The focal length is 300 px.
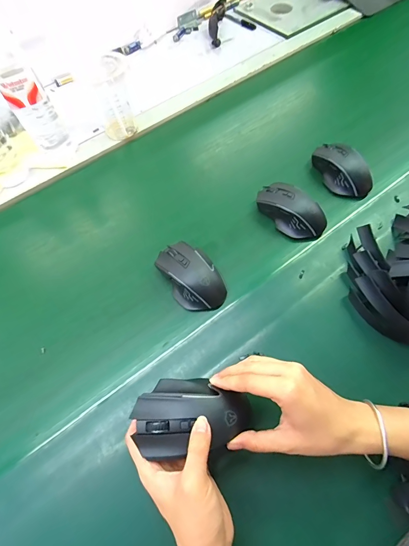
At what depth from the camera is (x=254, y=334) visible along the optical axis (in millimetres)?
409

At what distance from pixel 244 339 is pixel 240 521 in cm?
19.4

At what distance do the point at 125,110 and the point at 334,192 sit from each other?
1.401 feet

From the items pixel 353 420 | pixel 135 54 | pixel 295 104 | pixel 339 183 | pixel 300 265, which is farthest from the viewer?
pixel 135 54

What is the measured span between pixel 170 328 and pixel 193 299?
0.052 m

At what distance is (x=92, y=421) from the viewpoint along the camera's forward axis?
0.372 meters

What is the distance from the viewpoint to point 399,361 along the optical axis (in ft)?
1.250

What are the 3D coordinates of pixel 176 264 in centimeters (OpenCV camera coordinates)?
(-4.0, -1.2, 42.8)

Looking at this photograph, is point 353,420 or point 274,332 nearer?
point 353,420

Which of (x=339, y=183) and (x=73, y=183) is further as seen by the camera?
(x=73, y=183)

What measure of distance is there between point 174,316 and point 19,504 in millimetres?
267

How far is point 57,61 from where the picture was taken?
0.686 meters

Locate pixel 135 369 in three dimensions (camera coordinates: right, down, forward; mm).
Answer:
(-91, 128, 403)

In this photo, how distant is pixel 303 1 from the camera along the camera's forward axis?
790mm

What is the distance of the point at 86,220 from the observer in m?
0.740

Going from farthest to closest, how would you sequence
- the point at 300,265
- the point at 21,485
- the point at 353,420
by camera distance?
the point at 300,265 > the point at 21,485 > the point at 353,420

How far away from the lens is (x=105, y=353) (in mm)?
426

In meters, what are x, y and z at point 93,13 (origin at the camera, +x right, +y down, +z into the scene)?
(-0.245, -0.572, 0.670)

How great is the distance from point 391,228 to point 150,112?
0.515 m

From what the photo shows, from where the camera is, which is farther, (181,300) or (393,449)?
(181,300)

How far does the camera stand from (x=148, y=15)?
739 millimetres

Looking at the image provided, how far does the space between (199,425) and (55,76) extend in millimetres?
800

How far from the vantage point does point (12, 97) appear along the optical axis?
479 mm
